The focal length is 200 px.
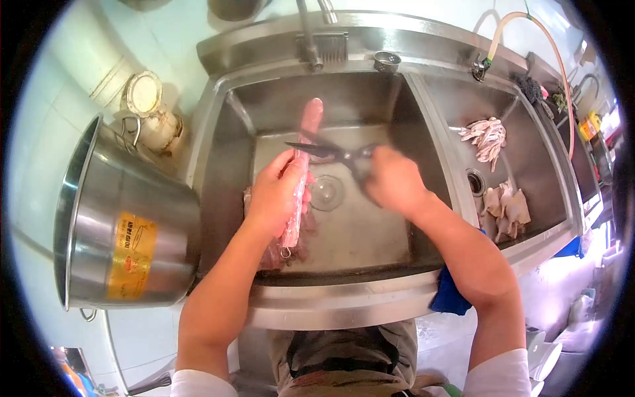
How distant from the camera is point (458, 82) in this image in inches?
20.03

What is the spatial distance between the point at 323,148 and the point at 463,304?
1.185 ft

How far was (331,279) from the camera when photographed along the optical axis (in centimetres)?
49.7

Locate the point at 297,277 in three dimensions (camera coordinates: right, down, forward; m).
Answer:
(-0.053, 0.216, 0.490)

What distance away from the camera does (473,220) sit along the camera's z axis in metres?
0.31

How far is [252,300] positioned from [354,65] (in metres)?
0.71

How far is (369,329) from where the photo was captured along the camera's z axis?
40.8 cm

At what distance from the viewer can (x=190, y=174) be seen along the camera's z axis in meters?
0.39

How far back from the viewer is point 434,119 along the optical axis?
1.293 feet

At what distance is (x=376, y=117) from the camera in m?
0.61

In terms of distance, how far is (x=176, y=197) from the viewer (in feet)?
0.89

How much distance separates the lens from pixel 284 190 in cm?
26.8

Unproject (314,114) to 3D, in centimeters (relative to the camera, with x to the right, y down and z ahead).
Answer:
(-0.7, -11.5, 28.0)

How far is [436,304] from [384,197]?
209 mm

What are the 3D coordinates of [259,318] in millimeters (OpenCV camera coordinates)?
(-160, 334, 456)

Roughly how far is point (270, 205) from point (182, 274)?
170mm

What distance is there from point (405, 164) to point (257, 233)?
0.24 metres
